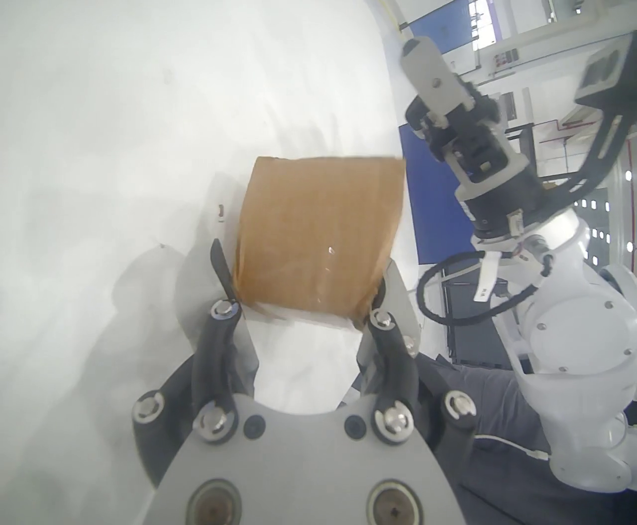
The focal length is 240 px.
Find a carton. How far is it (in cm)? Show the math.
Pixel: (319, 233)
Endpoints: (239, 219), (394, 241)
Size in the image = sqrt((394 - 239)**2 + (241 - 219)**2) = 157 px
Physical size ~ 7.3 cm
Distance = focal length * physical size / size in the image = 240 * 7.3 / 157 = 11.2 cm
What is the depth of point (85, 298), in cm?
9.5
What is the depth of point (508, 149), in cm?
15.7
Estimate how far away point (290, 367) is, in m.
0.192
